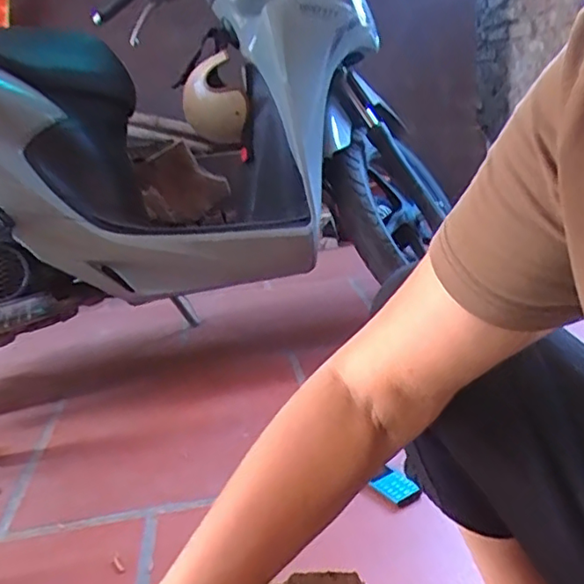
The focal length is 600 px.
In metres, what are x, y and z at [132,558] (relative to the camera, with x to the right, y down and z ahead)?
(-0.219, 0.366, 0.819)

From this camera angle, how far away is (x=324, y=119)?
50.07 inches

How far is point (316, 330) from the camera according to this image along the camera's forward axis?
1.889 m

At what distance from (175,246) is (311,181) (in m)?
0.324

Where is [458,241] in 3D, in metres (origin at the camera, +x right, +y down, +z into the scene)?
(0.087, -0.027, 0.314)

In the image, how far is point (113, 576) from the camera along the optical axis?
79.5 cm

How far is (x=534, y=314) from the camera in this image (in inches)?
12.01

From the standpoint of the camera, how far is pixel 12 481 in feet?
3.466

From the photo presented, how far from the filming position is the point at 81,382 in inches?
60.33

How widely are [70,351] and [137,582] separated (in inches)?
36.79

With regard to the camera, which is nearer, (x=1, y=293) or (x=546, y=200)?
(x=546, y=200)

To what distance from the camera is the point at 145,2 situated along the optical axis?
1.433 metres

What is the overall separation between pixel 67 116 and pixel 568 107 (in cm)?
119.4

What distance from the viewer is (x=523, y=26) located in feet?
7.906

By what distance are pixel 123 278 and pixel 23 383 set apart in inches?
19.86

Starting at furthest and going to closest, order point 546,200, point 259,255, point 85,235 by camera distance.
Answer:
point 259,255 > point 85,235 > point 546,200

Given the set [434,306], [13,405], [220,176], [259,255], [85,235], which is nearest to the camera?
[434,306]

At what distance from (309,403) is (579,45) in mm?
237

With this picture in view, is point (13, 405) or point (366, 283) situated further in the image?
point (366, 283)

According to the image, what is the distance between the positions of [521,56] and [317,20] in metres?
1.563

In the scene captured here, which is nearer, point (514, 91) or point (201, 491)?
point (201, 491)

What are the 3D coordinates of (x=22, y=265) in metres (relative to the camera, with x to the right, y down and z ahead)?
(-0.515, -0.051, 1.142)

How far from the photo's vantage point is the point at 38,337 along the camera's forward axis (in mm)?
1593
